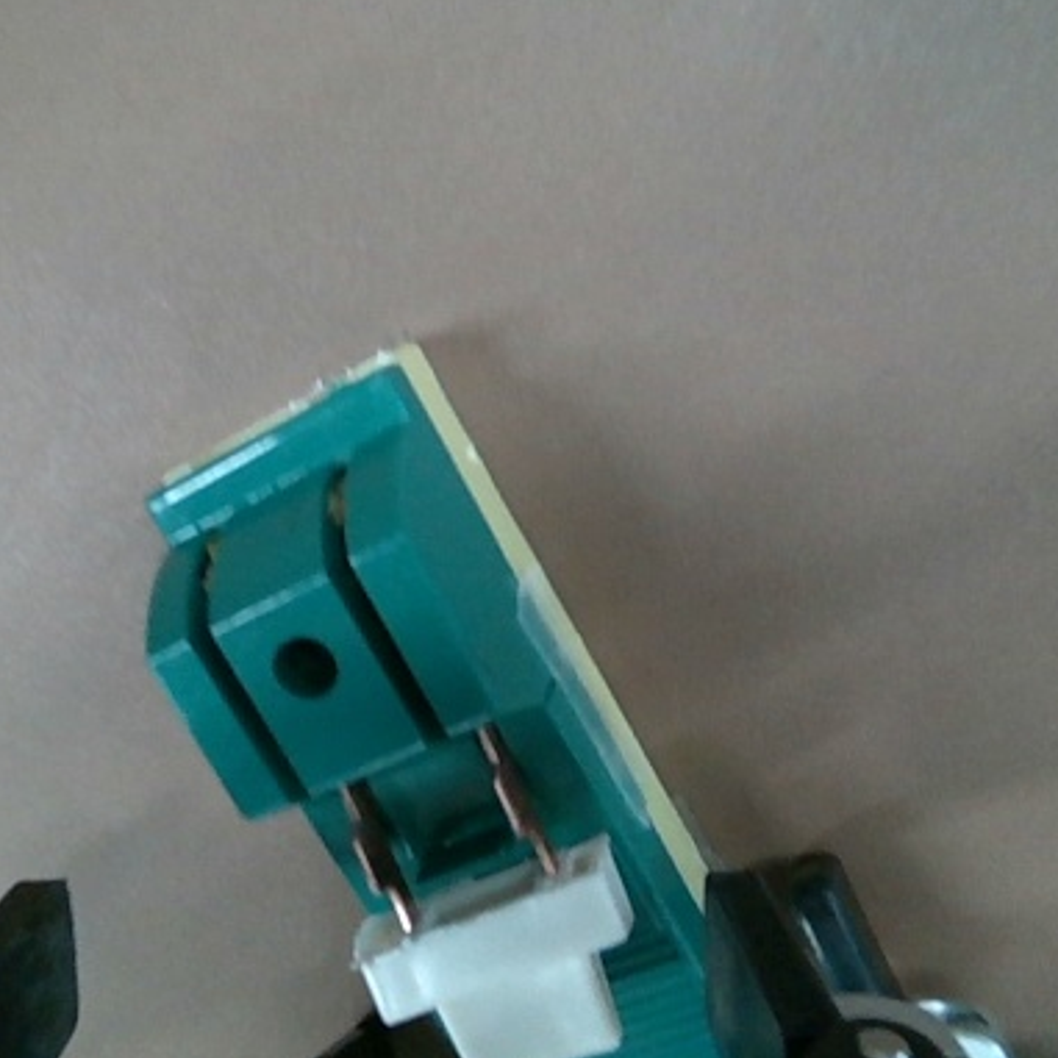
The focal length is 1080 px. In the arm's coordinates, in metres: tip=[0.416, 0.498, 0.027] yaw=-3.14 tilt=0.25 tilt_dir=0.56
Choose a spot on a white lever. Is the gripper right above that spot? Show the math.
White lever: pixel (504, 973)
Going straight down, the gripper lands at: (391, 895)
Error right in the image ~ 0.019 m
Error up in the image ~ -0.003 m
Image right, in the arm's axes = (cos(yaw), sin(yaw)) = (cos(-3.14), sin(-3.14)) = (-1.000, -0.002)
Image up, in the arm's axes = (-sin(yaw), cos(yaw)) = (0.002, -1.000)
Move = error right * image right + error up * image up = 0.019 * (-1.000, -0.002) + (-0.003) * (0.002, -1.000) = (-0.019, 0.003) m
New position = tip + move = (0.416, 0.498) + (-0.019, 0.003) = (0.397, 0.501) m
Distance to move = sqrt((-0.019)**2 + 0.003**2) = 0.019 m
Lined up (within 0.02 m)? 0.019 < 0.02, so yes
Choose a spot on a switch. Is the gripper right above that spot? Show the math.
Switch: pixel (404, 698)
Going straight down, the gripper lands at: (391, 895)
Error right in the image ~ 0.007 m
Error up in the image ~ 0.041 m
Image right, in the arm's axes = (cos(yaw), sin(yaw)) = (cos(-3.14), sin(-3.14)) = (-1.000, -0.002)
Image up, in the arm's axes = (-sin(yaw), cos(yaw)) = (0.002, -1.000)
Move = error right * image right + error up * image up = 0.007 * (-1.000, -0.002) + 0.041 * (0.002, -1.000) = (-0.007, -0.041) m
New position = tip + move = (0.416, 0.498) + (-0.007, -0.041) = (0.409, 0.457) m
Distance to move = sqrt((-0.007)**2 + (-0.041)**2) = 0.042 m
Lined up (within 0.02 m)? 0.042 >= 0.02, so no
